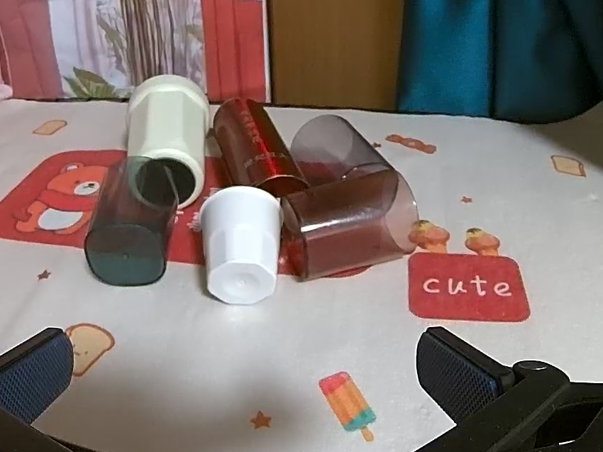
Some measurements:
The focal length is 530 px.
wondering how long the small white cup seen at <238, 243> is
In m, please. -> 0.086 meters
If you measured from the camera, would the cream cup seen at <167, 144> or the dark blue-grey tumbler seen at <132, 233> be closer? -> the dark blue-grey tumbler
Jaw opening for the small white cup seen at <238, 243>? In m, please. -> 0.054 meters
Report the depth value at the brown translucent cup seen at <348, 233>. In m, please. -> 0.371 meters
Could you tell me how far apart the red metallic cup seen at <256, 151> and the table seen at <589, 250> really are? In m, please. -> 0.312 meters
